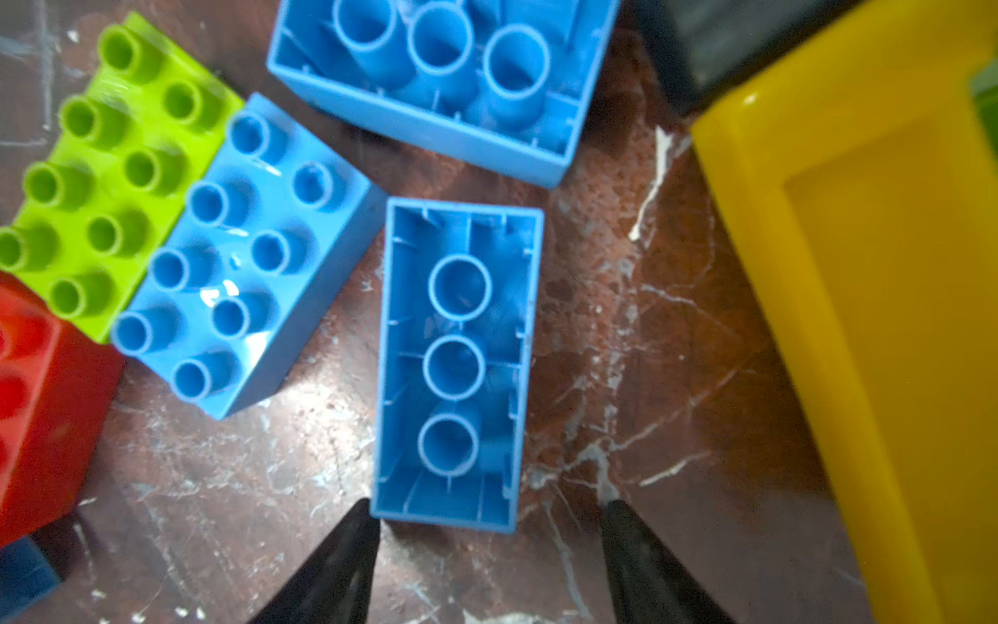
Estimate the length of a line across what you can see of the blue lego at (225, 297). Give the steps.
Physical span ≈ 6.0 cm
Opposite edges: (170, 384), (324, 144)
Span in pixels = √((324 - 170)² + (384 - 144)²) = 285 px
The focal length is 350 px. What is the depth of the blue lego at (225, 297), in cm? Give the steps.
Depth = focal length × physical span / span in pixels = 350 × 6.0 / 285 = 7.4 cm
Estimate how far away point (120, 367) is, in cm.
10.2
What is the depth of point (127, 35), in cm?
7.3
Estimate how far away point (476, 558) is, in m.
0.10
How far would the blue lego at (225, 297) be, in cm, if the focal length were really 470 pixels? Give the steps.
Depth = focal length × physical span / span in pixels = 470 × 6.0 / 285 = 9.9 cm
